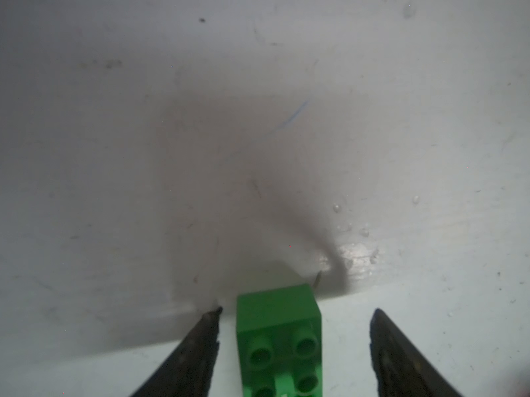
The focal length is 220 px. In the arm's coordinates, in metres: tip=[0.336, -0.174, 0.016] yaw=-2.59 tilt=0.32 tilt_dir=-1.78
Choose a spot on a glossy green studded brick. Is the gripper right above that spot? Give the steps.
Glossy green studded brick: at (278, 330)
Spot straight below the gripper: (292, 320)
Offset right in the image ≈ -0.008 m
Offset up in the image ≈ 0.011 m (as if seen from straight overhead; perspective puts the point's pixel below the landing spot)
Image right, in the arm's axes = (cos(yaw), sin(yaw)) = (cos(-2.59), sin(-2.59)) = (-0.852, -0.524)
Image up, in the arm's axes = (-sin(yaw), cos(yaw)) = (0.524, -0.852)
Move = offset right × image right + offset up × image up = -0.008 × (-0.852, -0.524) + 0.011 × (0.524, -0.852) = (0.013, -0.005) m
Goal = tip + move = (0.336, -0.174) + (0.013, -0.005) = (0.349, -0.179) m
Distance to move = √(0.013² + (-0.005)²) = 0.014 m
Lined up (within 0.02 m)? 0.014 < 0.02, so yes
